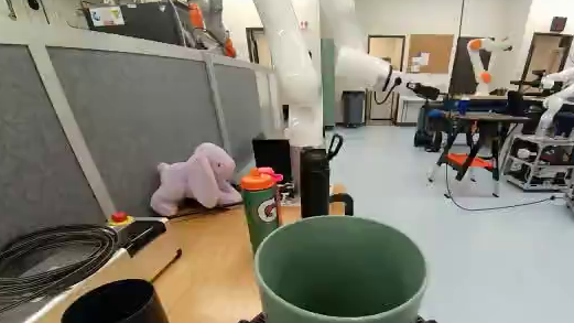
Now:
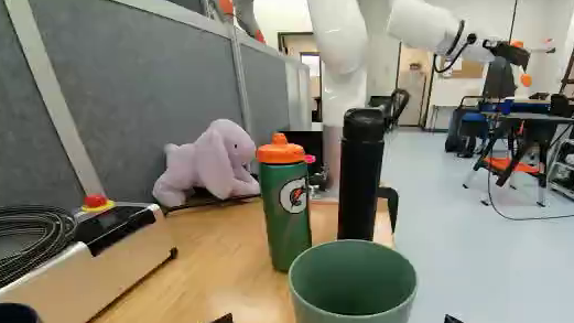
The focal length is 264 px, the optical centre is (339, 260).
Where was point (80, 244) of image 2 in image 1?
[122, 249]
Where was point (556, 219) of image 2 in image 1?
[508, 209]
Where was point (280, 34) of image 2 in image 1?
[248, 29]
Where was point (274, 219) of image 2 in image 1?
[254, 227]
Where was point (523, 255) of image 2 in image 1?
[476, 242]
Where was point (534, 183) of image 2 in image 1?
[490, 176]
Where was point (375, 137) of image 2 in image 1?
[322, 168]
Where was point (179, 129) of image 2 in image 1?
[167, 148]
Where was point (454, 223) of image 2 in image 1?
[418, 215]
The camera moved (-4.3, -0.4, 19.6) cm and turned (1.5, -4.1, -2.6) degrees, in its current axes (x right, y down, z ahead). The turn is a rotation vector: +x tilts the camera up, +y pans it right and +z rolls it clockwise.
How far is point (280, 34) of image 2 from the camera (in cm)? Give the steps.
Same point in image 1: (248, 29)
Lens distortion: small
With the camera's turn undone = (248, 29) rotated by (-1.5, 4.1, 2.6) degrees = (280, 42)
Disparity in y = 42 - 34 = 8 px, too small to triangulate
Estimated depth ≈ 584.2 cm
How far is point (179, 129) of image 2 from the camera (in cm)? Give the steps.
Same point in image 1: (167, 148)
Lens distortion: small
With the camera's turn undone = (167, 148) rotated by (-1.5, 4.1, 2.6) degrees = (199, 154)
Disparity in y = 154 - 129 = 25 px
Pixels from centre = 154 - 260 = -106 px
Depth = (focal length * move down - pixels from centre * move ahead) / disparity = (264 * (-0.4) - (-106) * 19.6) / 25 = (-105.6 - (-2077.6)) / 25 = 1972 / 25 = 78.9 cm
